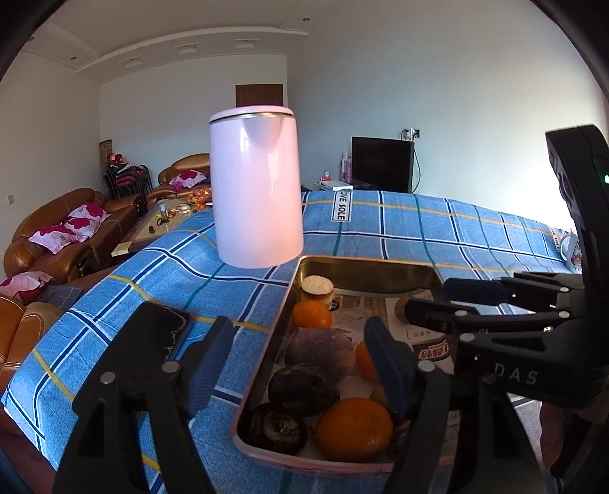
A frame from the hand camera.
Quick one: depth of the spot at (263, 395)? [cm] 13.6 centimeters
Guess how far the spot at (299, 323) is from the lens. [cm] 19.2 centimeters
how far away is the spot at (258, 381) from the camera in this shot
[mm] 127 millimeters
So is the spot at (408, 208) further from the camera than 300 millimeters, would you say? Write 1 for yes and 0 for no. 1
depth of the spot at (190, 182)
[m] 2.898 meters
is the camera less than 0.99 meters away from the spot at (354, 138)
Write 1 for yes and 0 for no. 0
